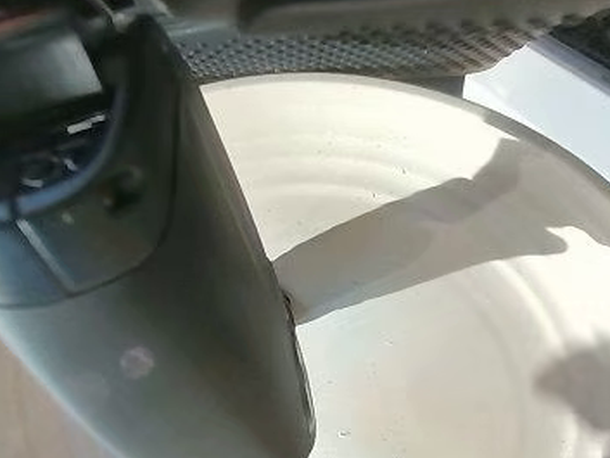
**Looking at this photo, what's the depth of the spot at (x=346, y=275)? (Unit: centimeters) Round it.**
15

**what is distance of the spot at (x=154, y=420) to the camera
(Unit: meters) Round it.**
0.07

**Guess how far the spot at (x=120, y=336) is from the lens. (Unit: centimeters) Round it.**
6

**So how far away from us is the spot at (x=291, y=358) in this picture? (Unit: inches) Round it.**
3

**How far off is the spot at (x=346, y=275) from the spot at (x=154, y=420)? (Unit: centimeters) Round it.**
8

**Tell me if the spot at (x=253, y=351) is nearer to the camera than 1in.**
no

